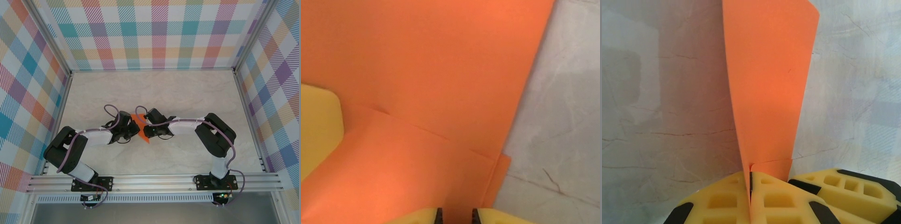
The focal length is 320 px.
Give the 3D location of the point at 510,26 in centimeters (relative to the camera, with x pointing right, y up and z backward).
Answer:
(1.7, 2.5, -9.0)

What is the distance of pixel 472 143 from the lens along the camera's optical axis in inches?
3.71

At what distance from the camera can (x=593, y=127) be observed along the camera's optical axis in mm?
86

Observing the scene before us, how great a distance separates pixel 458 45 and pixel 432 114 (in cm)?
2.2

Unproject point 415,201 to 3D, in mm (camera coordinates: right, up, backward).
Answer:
(-11, -28, -99)

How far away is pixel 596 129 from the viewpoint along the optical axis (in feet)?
0.28

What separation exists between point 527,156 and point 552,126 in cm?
1.1

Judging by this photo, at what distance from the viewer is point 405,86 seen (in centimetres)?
9.8

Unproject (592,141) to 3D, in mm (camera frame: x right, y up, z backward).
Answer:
(39, -8, -86)

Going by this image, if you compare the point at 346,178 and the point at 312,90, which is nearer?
the point at 312,90

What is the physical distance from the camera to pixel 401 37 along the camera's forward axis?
9.7 centimetres

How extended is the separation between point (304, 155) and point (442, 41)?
1.95 inches

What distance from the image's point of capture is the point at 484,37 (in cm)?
9.2

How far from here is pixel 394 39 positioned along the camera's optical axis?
9.8 centimetres

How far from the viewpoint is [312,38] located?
107 mm

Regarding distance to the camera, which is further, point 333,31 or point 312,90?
point 333,31

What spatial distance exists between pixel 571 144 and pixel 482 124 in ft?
0.08

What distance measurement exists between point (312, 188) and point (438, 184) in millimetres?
46

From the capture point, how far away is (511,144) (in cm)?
9.3

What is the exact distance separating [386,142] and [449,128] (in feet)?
0.07
